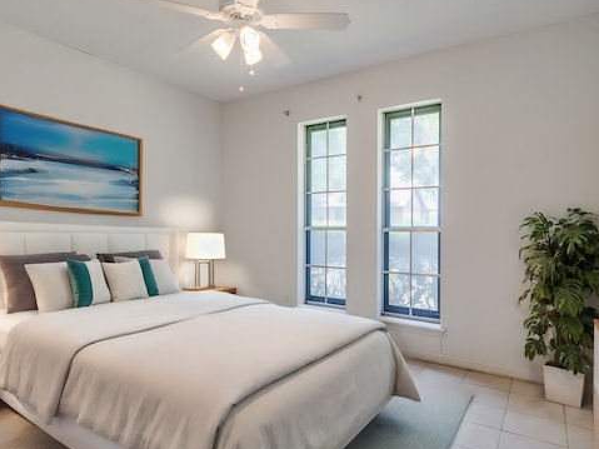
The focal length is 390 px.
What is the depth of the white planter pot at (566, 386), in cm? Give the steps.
Edges: (543, 381), (584, 392)
True span ~ 30.2 cm
Apparent span = sqrt((584 - 543)**2 + (392 - 381)**2) = 42 px
Distance from the camera = focal length * true span / apparent span = 390 * 30.2 / 42 = 280.4 cm
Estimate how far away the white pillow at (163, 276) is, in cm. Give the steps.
Edges: (160, 258), (170, 294)
True span ~ 34.0 cm
Apparent span = sqrt((170 - 160)**2 + (294 - 258)**2) = 37 px
Distance from the camera = focal length * true span / apparent span = 390 * 34.0 / 37 = 358.4 cm
